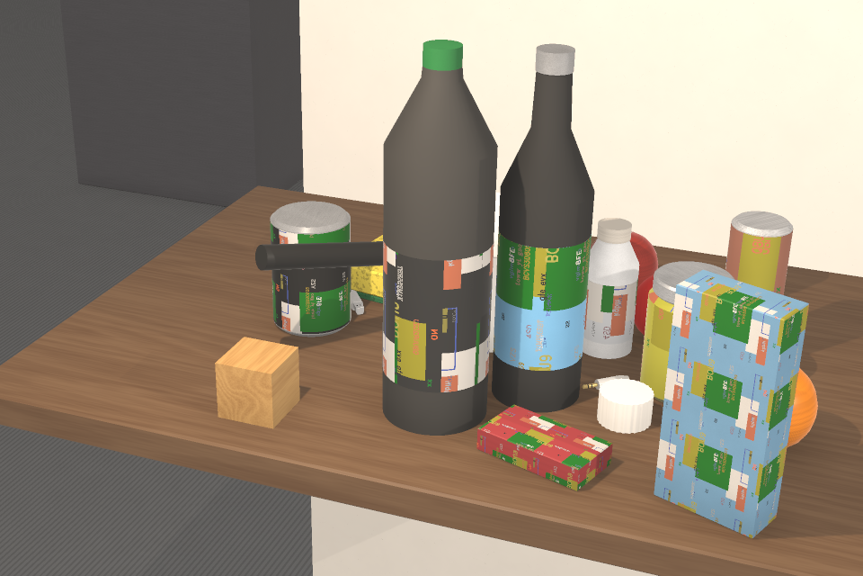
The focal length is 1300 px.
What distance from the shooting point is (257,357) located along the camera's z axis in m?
1.064

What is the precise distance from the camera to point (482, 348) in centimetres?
104.4

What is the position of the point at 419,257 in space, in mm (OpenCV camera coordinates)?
(-9, -23, 992)

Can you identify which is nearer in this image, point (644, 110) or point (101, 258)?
point (644, 110)

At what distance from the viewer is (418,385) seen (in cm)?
103.8

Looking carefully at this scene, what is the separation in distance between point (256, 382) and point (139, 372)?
15.0 cm

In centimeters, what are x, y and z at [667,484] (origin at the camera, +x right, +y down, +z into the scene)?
(17.6, 14.7, 97.0)

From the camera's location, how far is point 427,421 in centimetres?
105.0

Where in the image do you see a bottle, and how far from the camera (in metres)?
[543,251], 1.030 metres

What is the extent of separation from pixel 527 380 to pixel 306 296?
0.764 ft

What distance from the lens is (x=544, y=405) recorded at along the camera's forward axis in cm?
108.9

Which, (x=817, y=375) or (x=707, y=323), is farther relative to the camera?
(x=817, y=375)

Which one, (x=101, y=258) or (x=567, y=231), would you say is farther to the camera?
(x=101, y=258)

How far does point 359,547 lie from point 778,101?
915mm

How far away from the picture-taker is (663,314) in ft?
3.527

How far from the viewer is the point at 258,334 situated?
1214mm

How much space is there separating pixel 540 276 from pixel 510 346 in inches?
2.82

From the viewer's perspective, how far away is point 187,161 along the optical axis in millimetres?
3914
